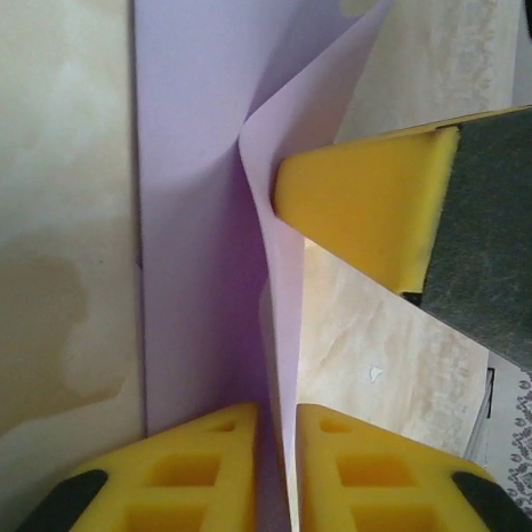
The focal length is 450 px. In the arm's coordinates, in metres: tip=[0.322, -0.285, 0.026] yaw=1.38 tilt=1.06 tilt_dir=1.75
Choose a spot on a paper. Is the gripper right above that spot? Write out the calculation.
Paper: at (220, 49)
Going straight down, the gripper lands at: (272, 424)
Gap right in the image: about -0.001 m
Gap up in the image: about 0.076 m
Image right, in the arm's axes = (cos(yaw), sin(yaw)) = (cos(1.38), sin(1.38)) = (0.190, 0.982)
Image up, in the arm's axes = (-sin(yaw), cos(yaw)) = (-0.982, 0.190)
Move = gap right * image right + gap up * image up = -0.001 * (0.190, 0.982) + 0.076 * (-0.982, 0.190) = (-0.075, 0.013) m
Goal = tip + move = (0.322, -0.285) + (-0.075, 0.013) = (0.247, -0.272) m
Distance to move = sqrt((-0.075)^2 + 0.013^2) = 0.076 m
Lined up (within 0.02 m)? 0.076 >= 0.02, so no
